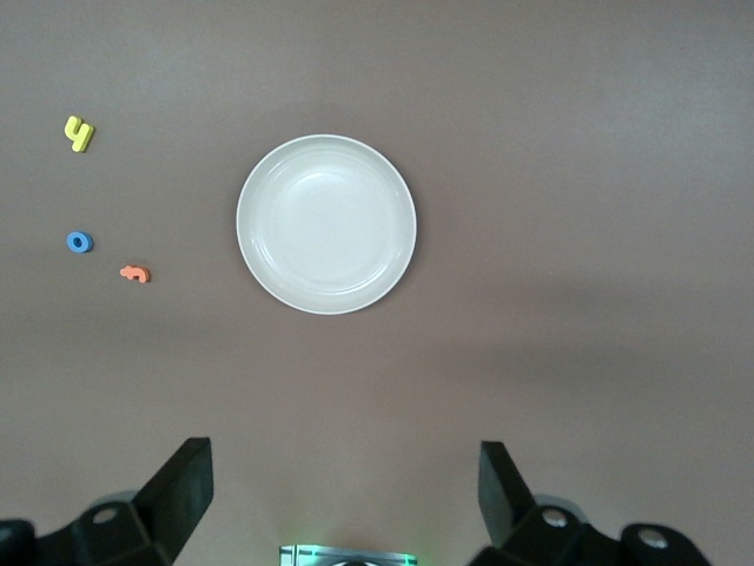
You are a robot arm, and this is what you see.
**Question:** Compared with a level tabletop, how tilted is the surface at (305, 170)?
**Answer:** 9 deg

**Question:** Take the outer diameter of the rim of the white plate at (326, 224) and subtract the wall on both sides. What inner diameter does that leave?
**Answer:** 187 mm

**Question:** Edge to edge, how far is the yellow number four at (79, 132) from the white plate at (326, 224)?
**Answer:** 181 mm

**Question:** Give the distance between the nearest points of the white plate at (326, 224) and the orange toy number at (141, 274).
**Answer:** 124 mm

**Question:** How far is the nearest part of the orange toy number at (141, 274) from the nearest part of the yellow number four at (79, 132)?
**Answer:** 134 mm

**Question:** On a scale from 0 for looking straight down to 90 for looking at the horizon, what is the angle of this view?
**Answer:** 15 deg

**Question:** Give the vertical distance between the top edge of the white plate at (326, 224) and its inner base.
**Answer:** 17 mm

